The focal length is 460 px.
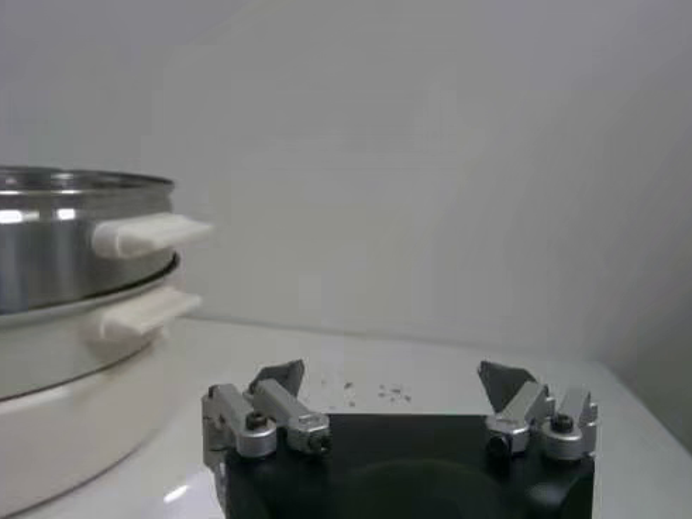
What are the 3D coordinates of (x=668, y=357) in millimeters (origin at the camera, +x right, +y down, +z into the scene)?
(437, 133, 596)

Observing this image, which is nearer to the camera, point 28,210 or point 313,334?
point 28,210

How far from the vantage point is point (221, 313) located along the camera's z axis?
0.699 metres

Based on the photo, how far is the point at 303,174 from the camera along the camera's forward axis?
2.088ft

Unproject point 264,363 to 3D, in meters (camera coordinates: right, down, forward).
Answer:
(-0.101, 0.130, 0.584)

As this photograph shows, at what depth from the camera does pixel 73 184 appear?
0.500m

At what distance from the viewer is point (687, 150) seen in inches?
21.07

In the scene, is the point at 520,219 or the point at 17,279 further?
the point at 520,219

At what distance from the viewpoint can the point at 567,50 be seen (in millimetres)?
537

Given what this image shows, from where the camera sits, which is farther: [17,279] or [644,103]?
[644,103]

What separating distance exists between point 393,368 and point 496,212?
0.243m

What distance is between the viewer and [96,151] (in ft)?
2.273

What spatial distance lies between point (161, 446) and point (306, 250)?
0.319 m

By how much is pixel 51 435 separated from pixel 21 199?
16.0 cm

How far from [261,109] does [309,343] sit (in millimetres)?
326

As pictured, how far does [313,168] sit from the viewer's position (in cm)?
63.3

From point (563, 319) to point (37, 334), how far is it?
582 millimetres

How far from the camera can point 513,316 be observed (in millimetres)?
623

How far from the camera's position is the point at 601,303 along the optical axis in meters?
0.597

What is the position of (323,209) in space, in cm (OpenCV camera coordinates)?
(-3.0, -6.9, 64.0)

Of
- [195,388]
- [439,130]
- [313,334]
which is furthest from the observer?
[313,334]

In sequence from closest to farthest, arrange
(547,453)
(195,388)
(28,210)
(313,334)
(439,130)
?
1. (547,453)
2. (28,210)
3. (195,388)
4. (439,130)
5. (313,334)

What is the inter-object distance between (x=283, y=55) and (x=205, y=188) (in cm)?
21.2
